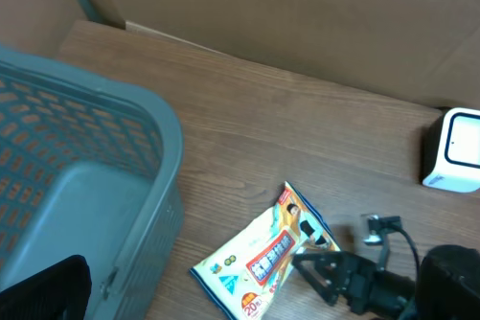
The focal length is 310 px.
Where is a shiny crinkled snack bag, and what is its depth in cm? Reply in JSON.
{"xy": [240, 274], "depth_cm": 47.5}
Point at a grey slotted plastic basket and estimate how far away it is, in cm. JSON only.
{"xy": [61, 138], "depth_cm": 46.2}
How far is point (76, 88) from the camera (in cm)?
31.1
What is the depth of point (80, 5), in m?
0.730
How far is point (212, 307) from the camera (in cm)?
48.8
